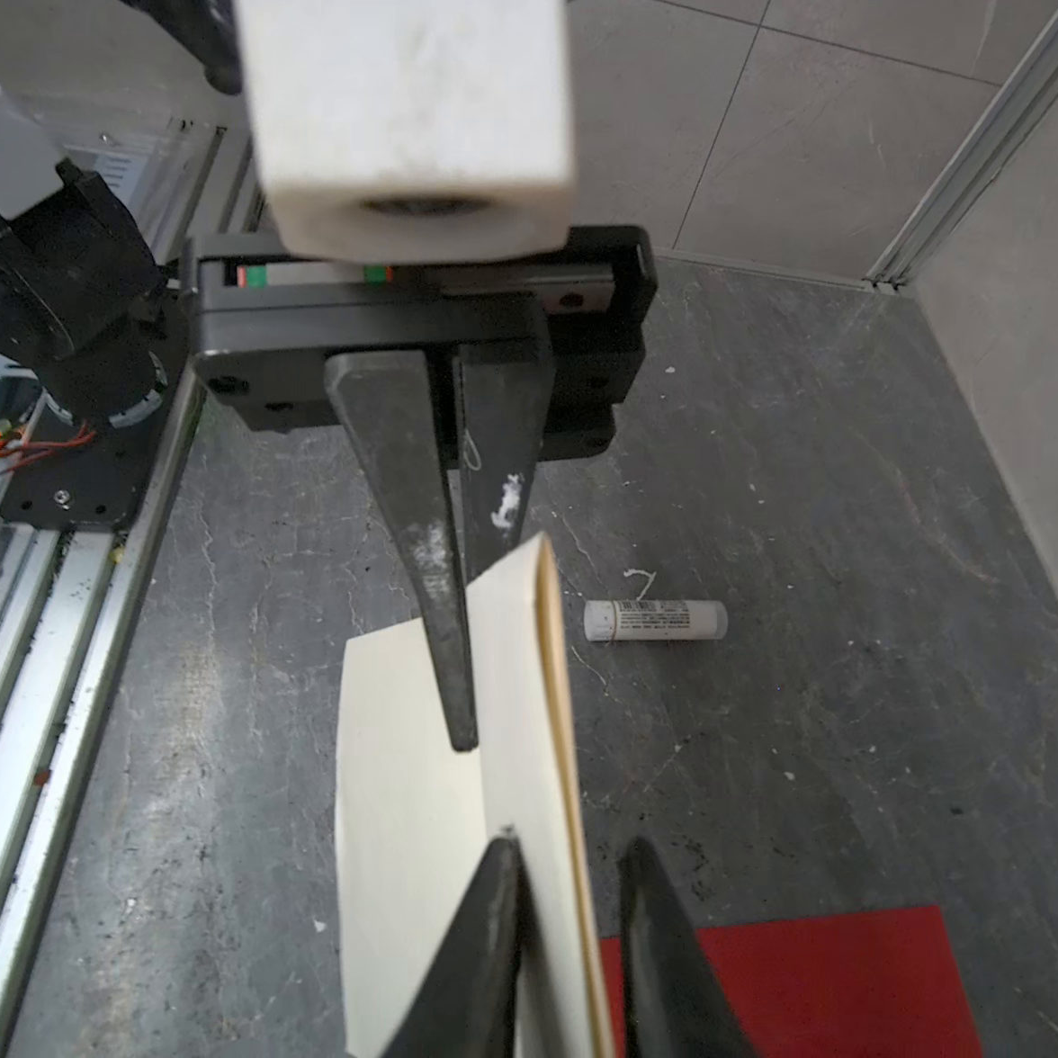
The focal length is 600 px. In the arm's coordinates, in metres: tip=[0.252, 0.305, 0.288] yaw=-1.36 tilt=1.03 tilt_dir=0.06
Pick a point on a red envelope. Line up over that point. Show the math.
Red envelope: pixel (821, 982)
Going straight down, the gripper lands at: (564, 864)
Error right in the image ≈ 0.218 m
Error up in the image ≈ -0.041 m
Image right, in the arm's axes = (cos(yaw), sin(yaw)) = (cos(-1.36), sin(-1.36)) = (0.209, -0.978)
Image up, in the arm's axes = (-sin(yaw), cos(yaw)) = (0.978, 0.209)
Move = error right · image right + error up · image up = 0.218 · (0.209, -0.978) + (-0.041) · (0.978, 0.209) = (0.005, -0.222) m
New position = tip + move = (0.252, 0.305) + (0.005, -0.222) = (0.257, 0.083) m
Length of the move = √(0.005² + (-0.222)²) = 0.222 m
Lined up before the move (within 0.02 m)? 0.222 ≥ 0.02, so no
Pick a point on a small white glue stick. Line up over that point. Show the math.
Small white glue stick: pixel (655, 623)
Going straight down, the gripper lands at: (564, 864)
Error right in the image ≈ 0.126 m
Error up in the image ≈ 0.149 m
Image right, in the arm's axes = (cos(yaw), sin(yaw)) = (cos(-1.36), sin(-1.36)) = (0.209, -0.978)
Image up, in the arm's axes = (-sin(yaw), cos(yaw)) = (0.978, 0.209)
Move = error right · image right + error up · image up = 0.126 · (0.209, -0.978) + 0.149 · (0.978, 0.209) = (0.172, -0.092) m
New position = tip + move = (0.252, 0.305) + (0.172, -0.092) = (0.424, 0.213) m
Length of the move = √(0.172² + (-0.092)²) = 0.195 m
Lined up before the move (within 0.02 m)? 0.195 ≥ 0.02, so no
